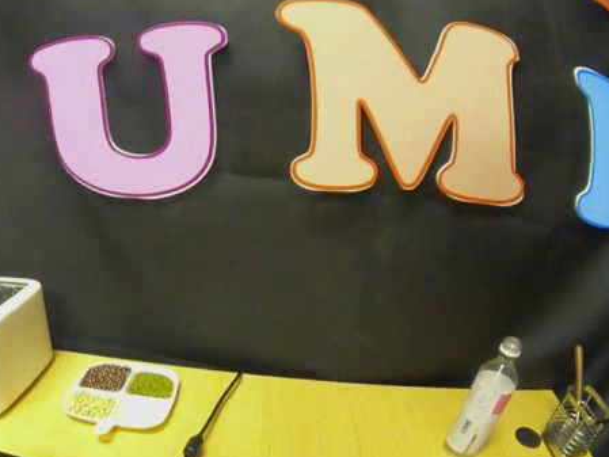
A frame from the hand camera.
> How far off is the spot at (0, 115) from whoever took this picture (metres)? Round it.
roughly 0.51 m
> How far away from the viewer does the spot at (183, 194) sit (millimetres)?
roughly 537 mm
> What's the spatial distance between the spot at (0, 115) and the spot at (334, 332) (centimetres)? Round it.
roughly 61 cm
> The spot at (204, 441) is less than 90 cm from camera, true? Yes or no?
yes
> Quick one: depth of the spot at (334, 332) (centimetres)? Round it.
roughly 61 cm
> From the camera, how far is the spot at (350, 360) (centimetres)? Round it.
roughly 63 cm
